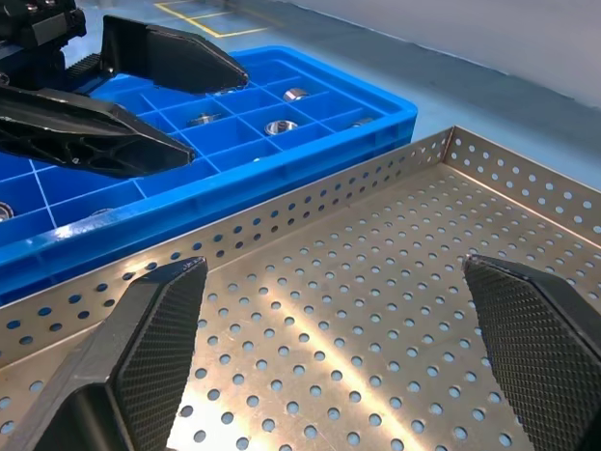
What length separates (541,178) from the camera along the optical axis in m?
0.336

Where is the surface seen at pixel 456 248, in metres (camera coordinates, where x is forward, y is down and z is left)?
(0.312, 0.019, -0.126)

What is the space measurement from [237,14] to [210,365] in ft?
3.255

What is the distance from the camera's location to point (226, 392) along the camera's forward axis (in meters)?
0.215

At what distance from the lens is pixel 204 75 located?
19.6 cm

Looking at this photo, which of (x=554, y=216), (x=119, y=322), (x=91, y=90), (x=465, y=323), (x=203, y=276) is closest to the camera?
(x=119, y=322)

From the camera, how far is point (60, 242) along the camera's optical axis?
0.216 metres

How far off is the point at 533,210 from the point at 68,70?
0.371 m

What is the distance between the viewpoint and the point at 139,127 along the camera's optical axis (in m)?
0.139

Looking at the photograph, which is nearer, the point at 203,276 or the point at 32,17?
the point at 203,276

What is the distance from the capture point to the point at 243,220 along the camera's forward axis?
0.922 ft

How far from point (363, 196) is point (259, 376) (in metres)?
0.195

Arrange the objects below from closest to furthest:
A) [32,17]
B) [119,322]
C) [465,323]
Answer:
[119,322]
[32,17]
[465,323]

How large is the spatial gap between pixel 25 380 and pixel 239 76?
0.210 meters

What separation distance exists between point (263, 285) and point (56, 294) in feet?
0.424

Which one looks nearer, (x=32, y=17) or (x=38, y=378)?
(x=32, y=17)

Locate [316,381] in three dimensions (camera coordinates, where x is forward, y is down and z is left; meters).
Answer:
(0.222, 0.091, -0.009)

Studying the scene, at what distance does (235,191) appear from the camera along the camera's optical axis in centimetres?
28.3

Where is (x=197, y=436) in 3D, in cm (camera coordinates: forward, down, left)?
(19.7, 11.0, 5.4)

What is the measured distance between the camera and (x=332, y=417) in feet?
0.685

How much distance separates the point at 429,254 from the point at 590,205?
0.139m

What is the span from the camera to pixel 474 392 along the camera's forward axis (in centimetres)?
22.1

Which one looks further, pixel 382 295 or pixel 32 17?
pixel 382 295
